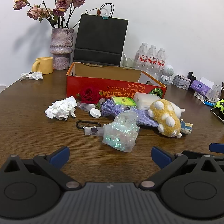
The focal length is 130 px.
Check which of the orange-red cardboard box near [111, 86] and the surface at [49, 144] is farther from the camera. the orange-red cardboard box near [111, 86]
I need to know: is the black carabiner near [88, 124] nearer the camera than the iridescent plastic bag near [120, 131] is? no
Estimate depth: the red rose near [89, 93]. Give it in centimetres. 33.8 centimetres
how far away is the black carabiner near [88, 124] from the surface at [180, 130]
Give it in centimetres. 23.4 centimetres
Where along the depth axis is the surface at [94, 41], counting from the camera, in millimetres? 597 millimetres
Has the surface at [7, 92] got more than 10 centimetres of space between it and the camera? yes
